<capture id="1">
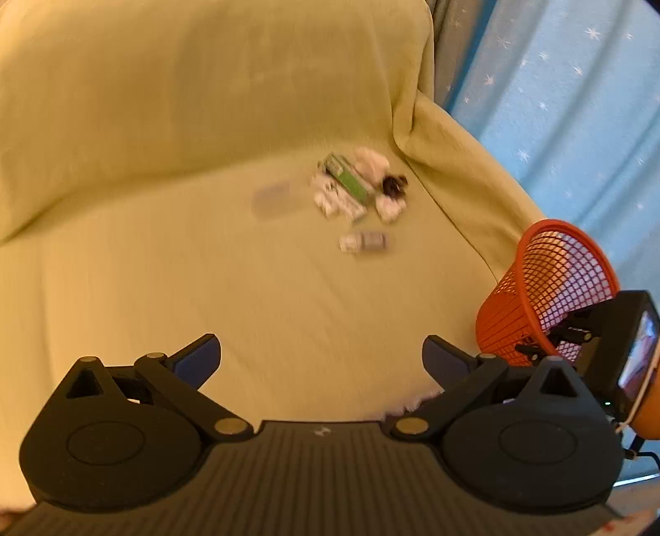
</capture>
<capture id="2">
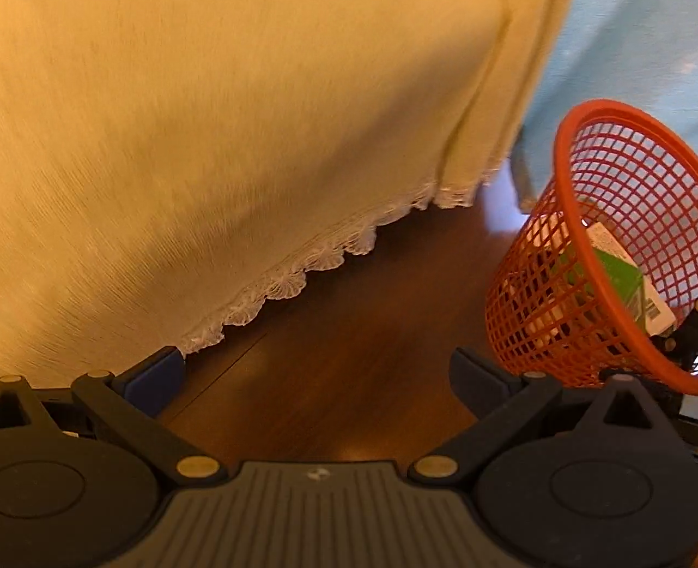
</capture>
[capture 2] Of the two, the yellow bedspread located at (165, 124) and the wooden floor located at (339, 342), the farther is the wooden floor.
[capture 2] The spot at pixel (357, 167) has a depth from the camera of 31.8cm.
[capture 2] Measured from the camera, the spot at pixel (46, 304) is 17.2cm away.
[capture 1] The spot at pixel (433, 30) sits 54.4cm from the camera.
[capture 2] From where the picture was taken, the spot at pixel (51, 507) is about 4.3cm away.
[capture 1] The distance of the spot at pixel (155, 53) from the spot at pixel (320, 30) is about 30.0cm.
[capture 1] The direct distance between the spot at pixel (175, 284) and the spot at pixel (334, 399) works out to 31.8cm.
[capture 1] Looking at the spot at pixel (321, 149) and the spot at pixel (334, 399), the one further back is the spot at pixel (321, 149).
